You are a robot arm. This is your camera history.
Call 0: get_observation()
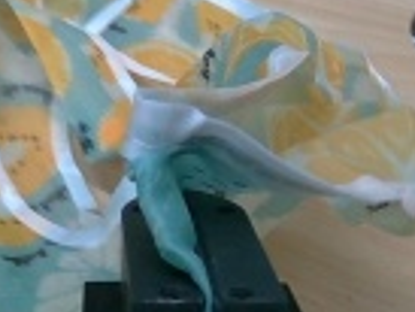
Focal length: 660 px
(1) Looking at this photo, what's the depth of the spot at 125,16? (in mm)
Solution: 296
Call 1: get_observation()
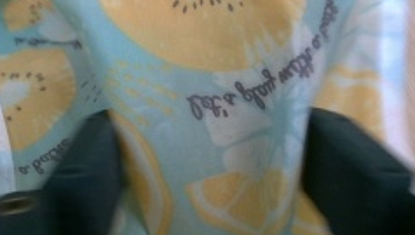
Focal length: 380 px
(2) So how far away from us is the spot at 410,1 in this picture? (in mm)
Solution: 263
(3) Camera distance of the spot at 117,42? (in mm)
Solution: 87
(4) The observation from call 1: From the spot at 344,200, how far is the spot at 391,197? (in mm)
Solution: 12
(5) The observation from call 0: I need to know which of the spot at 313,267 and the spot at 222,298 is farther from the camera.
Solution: spot at 313,267
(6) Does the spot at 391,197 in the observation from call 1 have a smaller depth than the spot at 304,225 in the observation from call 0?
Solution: yes
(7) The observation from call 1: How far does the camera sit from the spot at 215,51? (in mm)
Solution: 87
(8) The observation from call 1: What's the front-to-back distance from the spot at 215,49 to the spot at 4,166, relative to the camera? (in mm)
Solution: 64
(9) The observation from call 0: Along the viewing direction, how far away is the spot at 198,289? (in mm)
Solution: 83
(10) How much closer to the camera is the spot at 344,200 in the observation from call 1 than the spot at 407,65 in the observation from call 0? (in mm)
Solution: 214
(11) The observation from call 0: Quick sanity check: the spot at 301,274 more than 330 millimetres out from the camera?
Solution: no
